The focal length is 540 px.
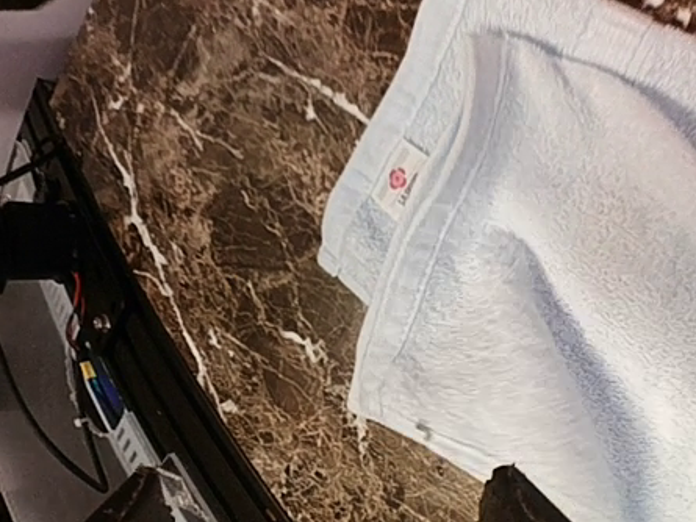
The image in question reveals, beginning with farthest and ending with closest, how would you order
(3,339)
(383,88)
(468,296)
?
(3,339) > (383,88) > (468,296)

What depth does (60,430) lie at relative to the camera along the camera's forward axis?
44.0 cm

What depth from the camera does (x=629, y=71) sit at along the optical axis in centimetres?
15.8

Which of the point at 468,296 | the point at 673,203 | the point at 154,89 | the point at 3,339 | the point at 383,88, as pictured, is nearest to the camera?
the point at 673,203

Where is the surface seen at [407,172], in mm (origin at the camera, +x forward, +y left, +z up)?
(219, -25, 36)

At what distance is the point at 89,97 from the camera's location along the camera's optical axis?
1.331ft

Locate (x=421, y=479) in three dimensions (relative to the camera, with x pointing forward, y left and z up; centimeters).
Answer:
(22.7, -3.4, -9.8)

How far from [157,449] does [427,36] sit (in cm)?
31.4

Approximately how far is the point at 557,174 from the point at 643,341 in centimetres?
6.5

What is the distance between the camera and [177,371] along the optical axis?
329 millimetres

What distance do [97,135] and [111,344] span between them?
0.169m

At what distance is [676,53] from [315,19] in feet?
0.590

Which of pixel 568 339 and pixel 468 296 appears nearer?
pixel 568 339

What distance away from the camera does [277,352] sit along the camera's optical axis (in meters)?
0.277

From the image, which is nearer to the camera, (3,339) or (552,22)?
(552,22)

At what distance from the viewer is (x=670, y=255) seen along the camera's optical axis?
153 millimetres

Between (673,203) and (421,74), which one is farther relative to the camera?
(421,74)

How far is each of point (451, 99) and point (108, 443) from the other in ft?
1.175

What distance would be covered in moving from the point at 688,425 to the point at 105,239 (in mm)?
384

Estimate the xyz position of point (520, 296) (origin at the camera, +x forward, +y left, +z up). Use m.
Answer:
(0.191, -0.063, -0.013)

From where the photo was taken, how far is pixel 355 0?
0.244 metres

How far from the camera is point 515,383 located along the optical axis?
0.190m

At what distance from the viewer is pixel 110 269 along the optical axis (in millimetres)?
363
